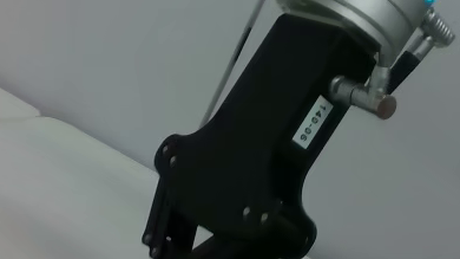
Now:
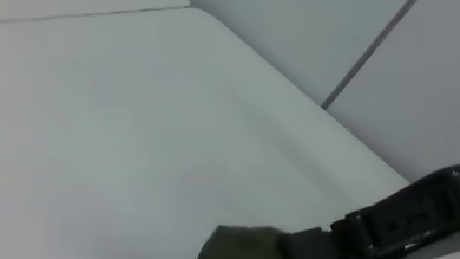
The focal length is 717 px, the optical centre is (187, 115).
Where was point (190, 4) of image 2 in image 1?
[40, 114]
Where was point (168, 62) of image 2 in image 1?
[19, 155]
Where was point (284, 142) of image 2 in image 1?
[138, 207]
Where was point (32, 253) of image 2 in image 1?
out of view
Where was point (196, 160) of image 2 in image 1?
[50, 222]
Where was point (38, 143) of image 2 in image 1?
out of view
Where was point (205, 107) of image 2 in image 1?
[58, 185]
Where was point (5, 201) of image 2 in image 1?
out of view
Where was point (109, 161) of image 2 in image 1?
out of view
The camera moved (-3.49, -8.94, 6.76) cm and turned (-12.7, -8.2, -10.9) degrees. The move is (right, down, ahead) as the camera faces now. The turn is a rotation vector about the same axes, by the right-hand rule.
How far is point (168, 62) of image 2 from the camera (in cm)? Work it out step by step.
Same point in image 1: (19, 155)
Lens distortion: small
With the camera's turn undone = (19, 155) rotated by (12.7, 8.2, 10.9) degrees = (133, -26)
Shift in y = -26 - 62 = -88 px
Pixels from centre = -26 - 115 = -141 px
Depth = (focal length * move down - pixels from centre * move ahead) / shift = (717 * (-8.94) - (-141) * 6.76) / (-88) = (-6409.98 - (-953.16)) / (-88) = -5456.82 / (-88) = 62.0 cm
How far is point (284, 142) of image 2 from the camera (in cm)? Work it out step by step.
Same point in image 1: (138, 207)
Lens distortion: small
With the camera's turn undone = (138, 207) rotated by (12.7, 8.2, 10.9) degrees = (239, 47)
Shift in y = 47 - 142 = -95 px
Pixels from centre = 47 - 115 = -68 px
Depth = (focal length * move down - pixels from centre * move ahead) / shift = (717 * (-8.94) - (-68) * 6.76) / (-95) = (-6409.98 - (-459.68)) / (-95) = -5950.3 / (-95) = 62.6 cm
